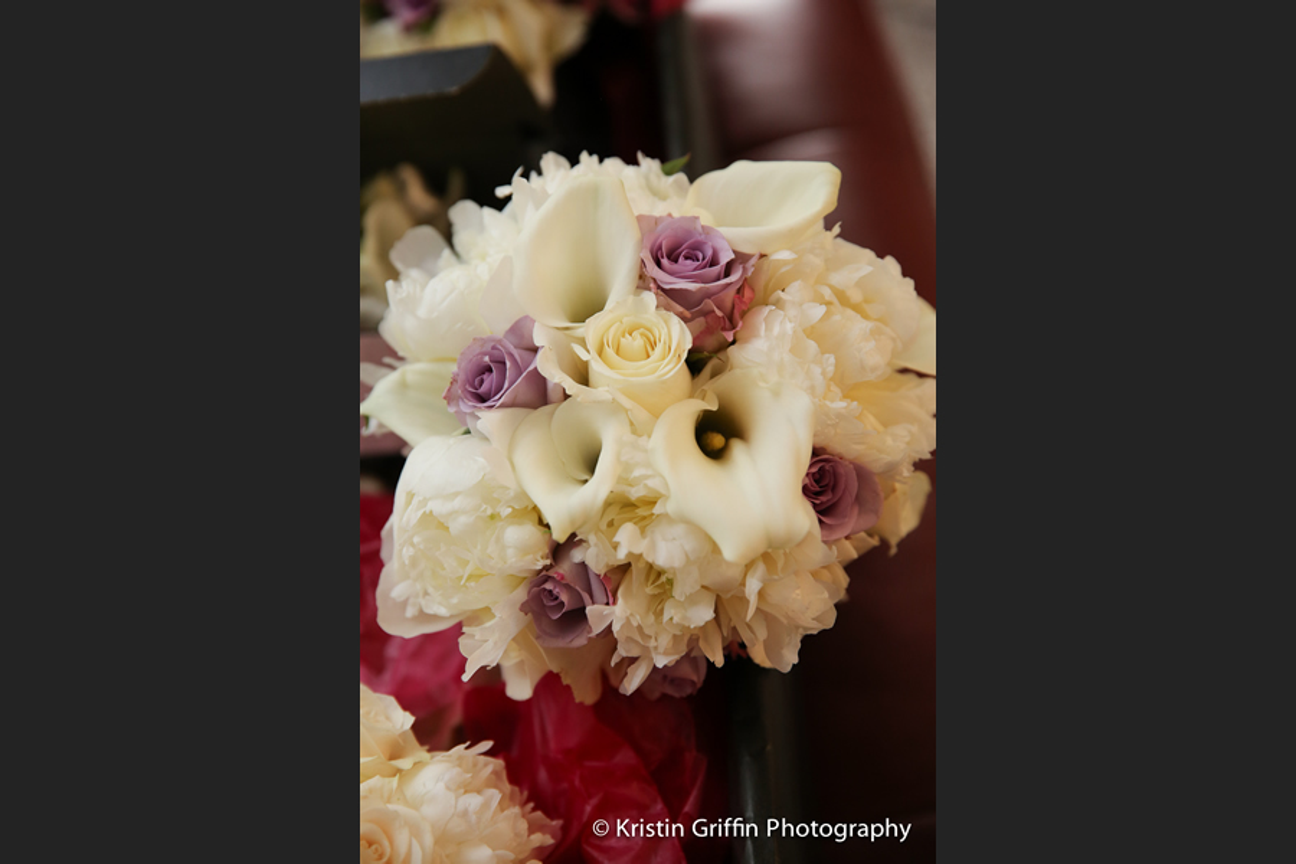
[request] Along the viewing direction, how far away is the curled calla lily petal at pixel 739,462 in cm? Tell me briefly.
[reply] Estimated at 46.5 centimetres.
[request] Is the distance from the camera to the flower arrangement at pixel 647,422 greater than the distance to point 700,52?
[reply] Nope.
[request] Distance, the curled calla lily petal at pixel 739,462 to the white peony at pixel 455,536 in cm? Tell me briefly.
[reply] Estimated: 13.3 centimetres.
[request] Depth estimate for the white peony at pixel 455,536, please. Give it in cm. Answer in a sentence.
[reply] The depth is 49.2 centimetres.
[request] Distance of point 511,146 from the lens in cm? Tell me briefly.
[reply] 66.4 centimetres or so.
